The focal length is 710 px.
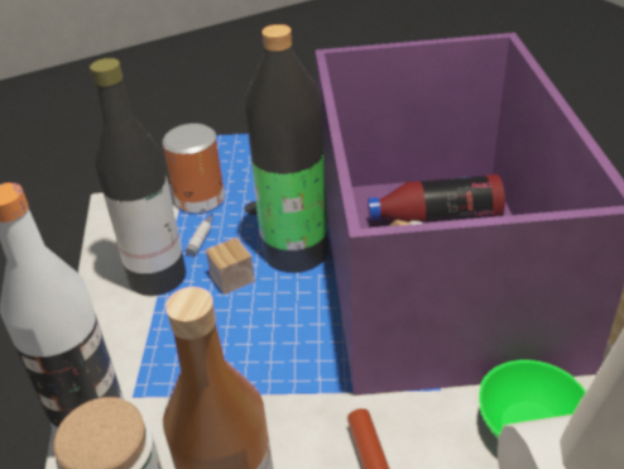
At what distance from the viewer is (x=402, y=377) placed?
2.454 ft

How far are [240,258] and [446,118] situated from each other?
351 mm

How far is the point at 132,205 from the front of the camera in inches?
31.54

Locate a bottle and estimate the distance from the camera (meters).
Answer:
[220, 449], 0.498 meters

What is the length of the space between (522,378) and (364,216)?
0.33 m

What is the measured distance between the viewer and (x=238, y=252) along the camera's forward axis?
88.4 cm

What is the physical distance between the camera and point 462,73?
94.1 centimetres

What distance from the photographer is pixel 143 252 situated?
2.776 feet

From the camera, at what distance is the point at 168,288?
2.931 ft

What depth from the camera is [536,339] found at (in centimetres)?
72.5

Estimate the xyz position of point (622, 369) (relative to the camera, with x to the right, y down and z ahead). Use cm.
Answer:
(17.0, 7.4, 39.7)

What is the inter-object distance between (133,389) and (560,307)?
45.7cm

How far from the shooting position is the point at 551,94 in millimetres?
793

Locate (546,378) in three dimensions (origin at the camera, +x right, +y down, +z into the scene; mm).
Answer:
(239, 147, 738)

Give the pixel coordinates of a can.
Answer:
(195, 167)

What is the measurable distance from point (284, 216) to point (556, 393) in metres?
0.36
